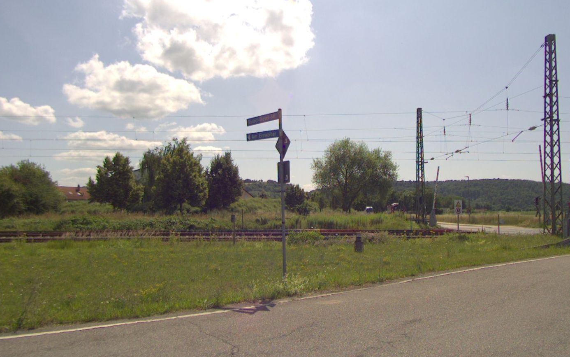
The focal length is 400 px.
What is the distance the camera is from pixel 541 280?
8.16 m

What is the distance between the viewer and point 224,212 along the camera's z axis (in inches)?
1754

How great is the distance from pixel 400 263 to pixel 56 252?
1397 centimetres

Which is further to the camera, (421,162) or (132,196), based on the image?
(132,196)

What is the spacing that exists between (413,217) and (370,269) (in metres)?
32.7

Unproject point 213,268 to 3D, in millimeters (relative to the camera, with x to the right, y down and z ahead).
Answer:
(-1977, 2383, 11065)

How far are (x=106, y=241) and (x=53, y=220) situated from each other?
20.0 metres

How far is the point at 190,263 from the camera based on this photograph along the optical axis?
1208 centimetres

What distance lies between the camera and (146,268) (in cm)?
1076

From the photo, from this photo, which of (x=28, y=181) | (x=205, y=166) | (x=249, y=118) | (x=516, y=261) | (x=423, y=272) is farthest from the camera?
(x=205, y=166)

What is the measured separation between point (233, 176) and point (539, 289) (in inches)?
1964

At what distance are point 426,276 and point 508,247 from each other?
8.36 metres

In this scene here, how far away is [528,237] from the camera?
1994cm

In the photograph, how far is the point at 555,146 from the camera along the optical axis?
23085mm

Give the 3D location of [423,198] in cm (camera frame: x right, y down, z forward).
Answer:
(1357, 190, 4003)

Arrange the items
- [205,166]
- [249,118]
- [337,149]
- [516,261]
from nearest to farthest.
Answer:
[249,118] < [516,261] < [205,166] < [337,149]

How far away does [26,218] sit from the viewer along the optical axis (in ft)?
121

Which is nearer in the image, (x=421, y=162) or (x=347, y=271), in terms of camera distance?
(x=347, y=271)

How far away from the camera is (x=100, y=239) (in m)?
21.1

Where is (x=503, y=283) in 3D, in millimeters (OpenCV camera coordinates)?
(4329, 1987, 8027)

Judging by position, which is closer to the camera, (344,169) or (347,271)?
(347,271)

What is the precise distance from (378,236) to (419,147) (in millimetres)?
21467

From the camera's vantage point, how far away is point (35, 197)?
4566cm
